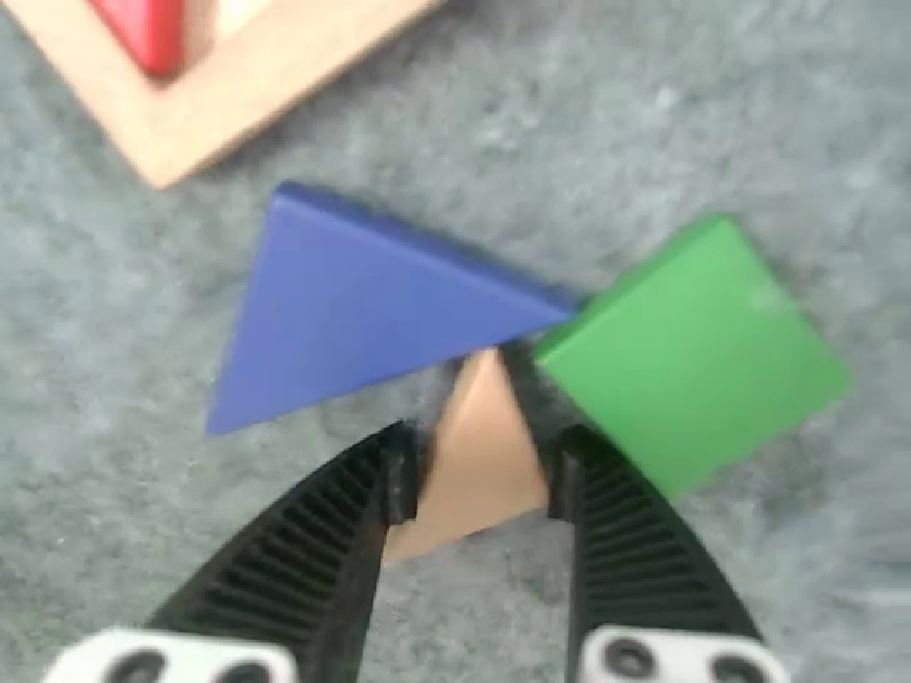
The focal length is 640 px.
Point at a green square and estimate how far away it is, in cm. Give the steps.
Location: (693, 362)
Edge pixels: (605, 431), (786, 293)
Span in pixels = sqrt((786 - 605)^2 + (431 - 293)^2) = 228 px
Actual span: about 3.7 cm
Distance from the camera = focal length * actual span / span in pixels = 640 * 3.7 / 228 = 10.4 cm
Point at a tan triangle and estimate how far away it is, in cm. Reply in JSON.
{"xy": [486, 477], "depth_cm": 12.4}
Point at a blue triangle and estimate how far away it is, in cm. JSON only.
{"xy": [359, 299], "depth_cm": 10.3}
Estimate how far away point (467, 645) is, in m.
0.150
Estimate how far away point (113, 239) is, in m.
0.107
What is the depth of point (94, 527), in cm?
13.7
